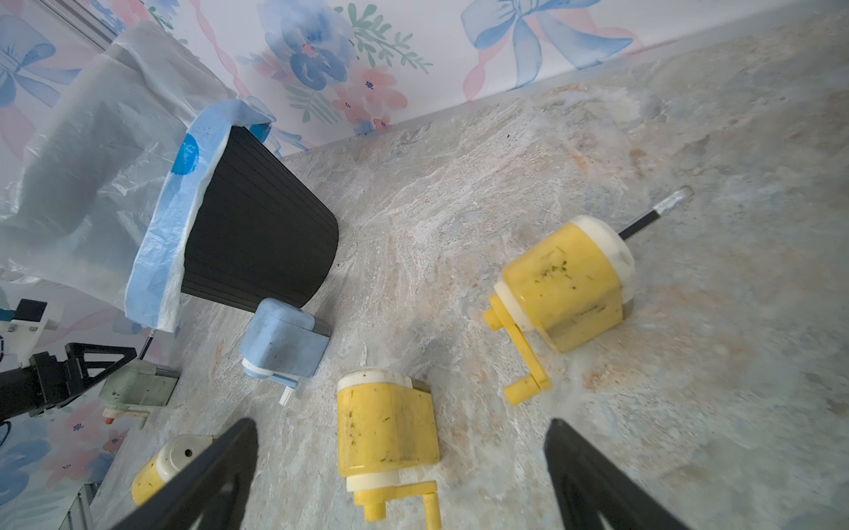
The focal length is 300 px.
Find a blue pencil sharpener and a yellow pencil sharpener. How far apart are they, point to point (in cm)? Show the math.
Blue pencil sharpener: pixel (287, 337), depth ≈ 31.7 cm
Yellow pencil sharpener: pixel (387, 424), depth ≈ 20.1 cm
Difference in the image plane ≈ 11.7 cm
Depth difference = 31.7 − 20.1 = 11.6 cm
Straight-line distance = √(difference in the image plane² + depth difference²) = √(11.7² + 11.6²) = 16.5 cm
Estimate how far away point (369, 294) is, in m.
0.362
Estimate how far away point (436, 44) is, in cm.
38.2
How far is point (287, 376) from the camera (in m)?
0.354
